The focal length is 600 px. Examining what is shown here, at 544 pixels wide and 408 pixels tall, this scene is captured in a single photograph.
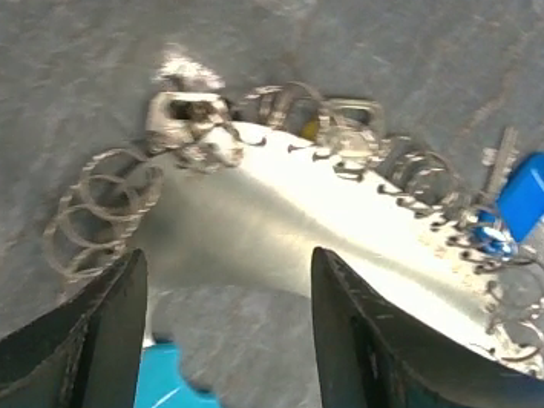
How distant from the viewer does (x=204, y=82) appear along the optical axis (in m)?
0.19

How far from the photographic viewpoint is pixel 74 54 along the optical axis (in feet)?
0.57

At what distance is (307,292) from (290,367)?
2.8 cm

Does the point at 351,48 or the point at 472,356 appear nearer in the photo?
the point at 472,356

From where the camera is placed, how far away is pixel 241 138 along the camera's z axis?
0.642 ft

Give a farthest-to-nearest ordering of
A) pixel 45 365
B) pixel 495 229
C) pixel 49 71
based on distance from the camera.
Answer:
pixel 495 229 → pixel 49 71 → pixel 45 365

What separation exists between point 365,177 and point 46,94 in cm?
11.0

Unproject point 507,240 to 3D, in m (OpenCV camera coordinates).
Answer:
(0.093, 0.014, 0.245)

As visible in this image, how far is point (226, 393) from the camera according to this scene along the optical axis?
0.21 meters

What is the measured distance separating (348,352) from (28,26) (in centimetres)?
12.9

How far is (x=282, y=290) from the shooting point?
213 millimetres

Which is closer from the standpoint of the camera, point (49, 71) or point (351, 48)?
point (49, 71)

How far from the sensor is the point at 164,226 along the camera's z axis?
0.19 meters

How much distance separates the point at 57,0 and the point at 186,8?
3.8 centimetres

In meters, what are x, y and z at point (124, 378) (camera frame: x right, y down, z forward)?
(-0.030, 0.035, 0.120)

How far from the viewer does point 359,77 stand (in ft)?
0.69

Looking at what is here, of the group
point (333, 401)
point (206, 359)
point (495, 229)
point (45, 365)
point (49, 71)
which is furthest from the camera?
point (495, 229)

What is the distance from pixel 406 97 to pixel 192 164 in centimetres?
8.3

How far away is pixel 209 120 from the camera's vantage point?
19.1 cm

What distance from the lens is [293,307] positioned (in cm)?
21.6

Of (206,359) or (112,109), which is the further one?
(206,359)

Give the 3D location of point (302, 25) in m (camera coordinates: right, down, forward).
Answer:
(0.010, -0.059, 0.198)

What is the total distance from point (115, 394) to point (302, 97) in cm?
12.2
